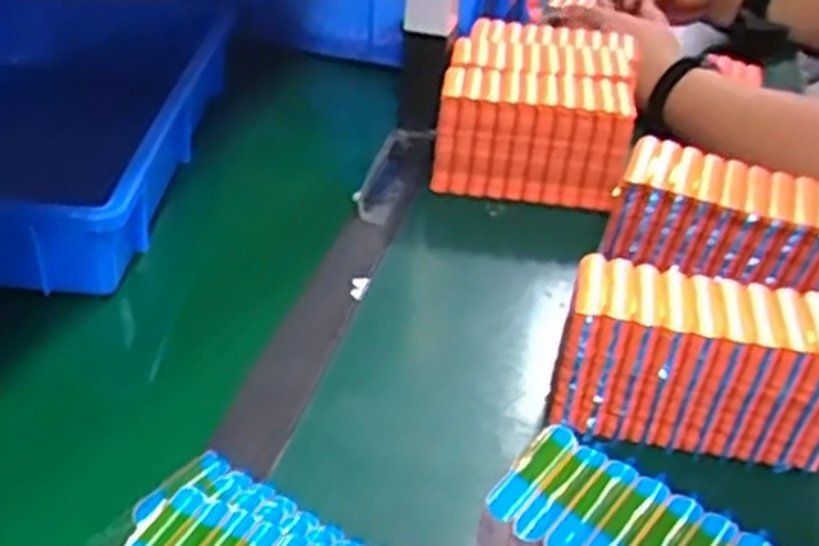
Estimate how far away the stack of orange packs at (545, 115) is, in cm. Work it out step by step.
Endpoints: (439, 103), (635, 125)
True span ≈ 17.9 cm
Span in the image = √((635 − 439)² + (125 − 103)²) = 197 px
Focal length ≈ 940 px
Depth = focal length × true span / span in the image = 940 × 17.9 / 197 = 85.4 cm
